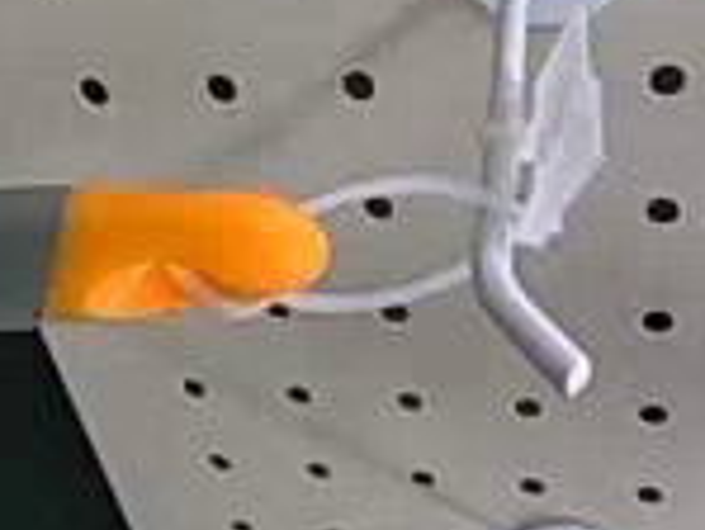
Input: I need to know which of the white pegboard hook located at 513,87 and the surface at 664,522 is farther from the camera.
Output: the surface at 664,522
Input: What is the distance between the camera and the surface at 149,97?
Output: 21.4 cm
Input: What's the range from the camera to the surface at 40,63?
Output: 21.5 cm
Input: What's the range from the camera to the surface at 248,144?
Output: 21.5 cm
